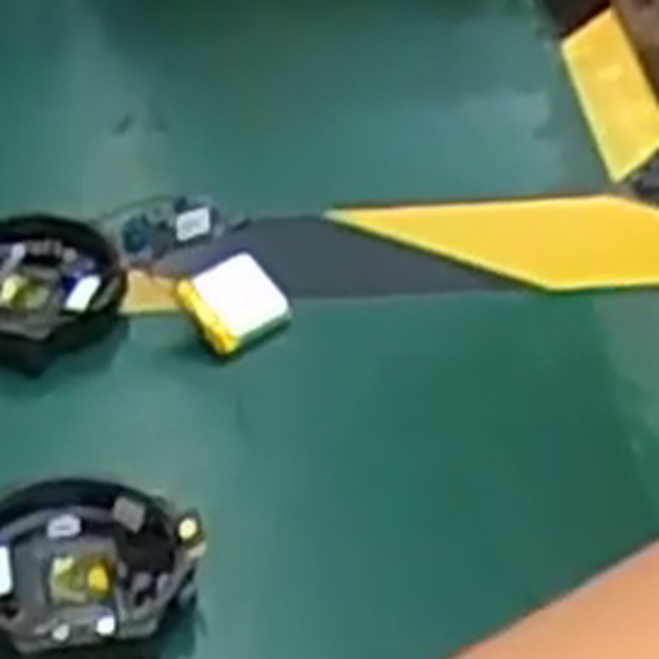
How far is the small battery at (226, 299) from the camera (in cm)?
45.6
